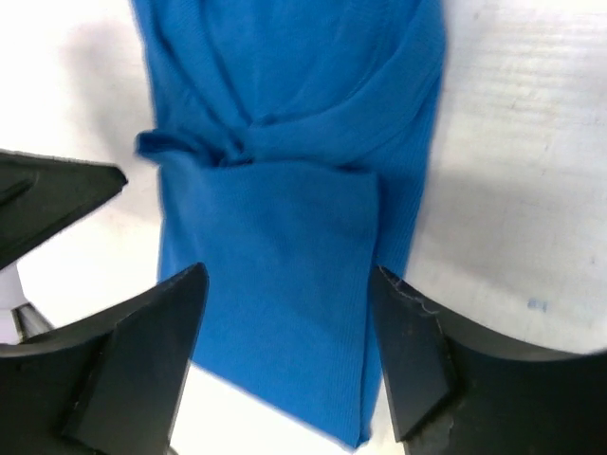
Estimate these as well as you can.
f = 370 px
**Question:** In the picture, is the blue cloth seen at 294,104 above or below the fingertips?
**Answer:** Above.

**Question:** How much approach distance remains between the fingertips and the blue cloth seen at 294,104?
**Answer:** 8.5 cm forward.

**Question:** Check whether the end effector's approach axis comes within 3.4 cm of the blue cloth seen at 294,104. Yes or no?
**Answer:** Yes.

